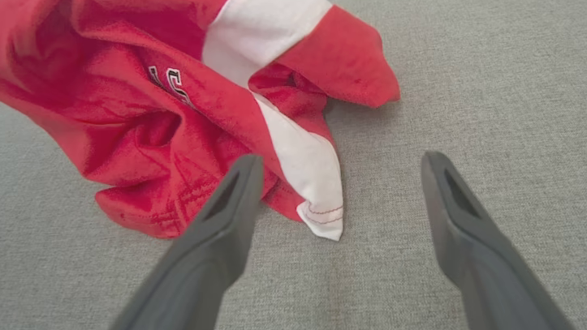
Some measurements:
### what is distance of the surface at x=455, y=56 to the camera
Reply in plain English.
Depth: 10.4 inches.

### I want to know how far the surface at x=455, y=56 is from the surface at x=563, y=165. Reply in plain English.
4.5 inches or so.

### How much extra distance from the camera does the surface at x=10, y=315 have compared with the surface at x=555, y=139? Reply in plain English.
Close to 1.6 inches.

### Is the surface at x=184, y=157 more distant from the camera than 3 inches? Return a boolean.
true

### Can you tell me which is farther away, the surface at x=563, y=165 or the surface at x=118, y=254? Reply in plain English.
That would be the surface at x=118, y=254.

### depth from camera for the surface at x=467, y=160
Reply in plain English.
The surface at x=467, y=160 sits about 8.0 inches away.

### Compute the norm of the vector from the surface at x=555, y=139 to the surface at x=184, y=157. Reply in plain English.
roughly 7.6 inches

